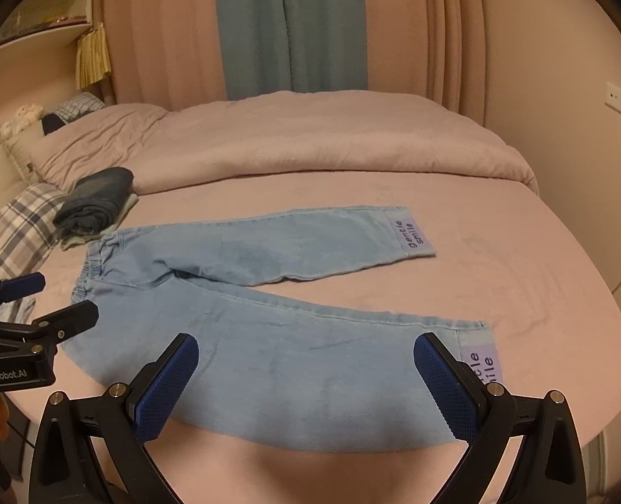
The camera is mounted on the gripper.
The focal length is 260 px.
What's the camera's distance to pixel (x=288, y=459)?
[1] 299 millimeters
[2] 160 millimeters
[2]
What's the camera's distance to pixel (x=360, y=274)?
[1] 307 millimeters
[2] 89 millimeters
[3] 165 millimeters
[1]
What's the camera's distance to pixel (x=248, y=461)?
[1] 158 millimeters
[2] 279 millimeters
[1]
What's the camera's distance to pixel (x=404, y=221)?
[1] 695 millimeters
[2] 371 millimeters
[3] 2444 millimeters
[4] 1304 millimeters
[2]
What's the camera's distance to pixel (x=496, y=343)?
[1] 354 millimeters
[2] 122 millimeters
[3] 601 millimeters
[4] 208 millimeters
[4]
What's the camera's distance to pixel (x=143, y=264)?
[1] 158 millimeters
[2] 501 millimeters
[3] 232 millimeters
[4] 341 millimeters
[4]
